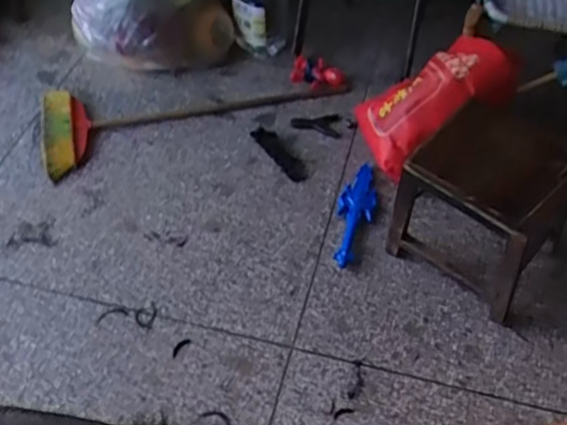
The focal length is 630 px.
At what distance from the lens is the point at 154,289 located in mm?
1492

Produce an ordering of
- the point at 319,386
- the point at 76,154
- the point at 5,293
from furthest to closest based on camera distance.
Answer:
the point at 76,154, the point at 5,293, the point at 319,386

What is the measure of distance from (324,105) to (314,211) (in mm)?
382

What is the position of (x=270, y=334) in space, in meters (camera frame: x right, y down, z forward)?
(-0.030, 0.273, 1.413)

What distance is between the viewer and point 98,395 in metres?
1.35

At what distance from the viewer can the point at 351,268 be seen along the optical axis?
1.52 meters

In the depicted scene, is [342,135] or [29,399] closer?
[29,399]

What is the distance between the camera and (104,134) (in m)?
1.82

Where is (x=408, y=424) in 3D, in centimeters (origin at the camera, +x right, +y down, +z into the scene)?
(25.8, 43.7, 129.0)

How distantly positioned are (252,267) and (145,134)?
22.08 inches

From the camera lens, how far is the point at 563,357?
1382 mm

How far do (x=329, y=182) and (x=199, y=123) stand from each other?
438 millimetres

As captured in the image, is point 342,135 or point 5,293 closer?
point 5,293

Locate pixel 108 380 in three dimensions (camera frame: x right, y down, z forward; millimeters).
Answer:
(-371, 357, 1362)

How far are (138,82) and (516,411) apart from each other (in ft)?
4.56

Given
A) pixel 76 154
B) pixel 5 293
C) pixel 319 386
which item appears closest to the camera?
pixel 319 386

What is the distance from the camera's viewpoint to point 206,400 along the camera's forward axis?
1331 mm

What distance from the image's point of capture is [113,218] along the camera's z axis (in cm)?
163.7

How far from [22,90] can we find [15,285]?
75.3 centimetres

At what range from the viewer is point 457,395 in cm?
132.5

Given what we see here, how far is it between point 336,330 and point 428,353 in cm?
21.0

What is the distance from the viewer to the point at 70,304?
146.8 centimetres

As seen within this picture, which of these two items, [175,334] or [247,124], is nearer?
[175,334]
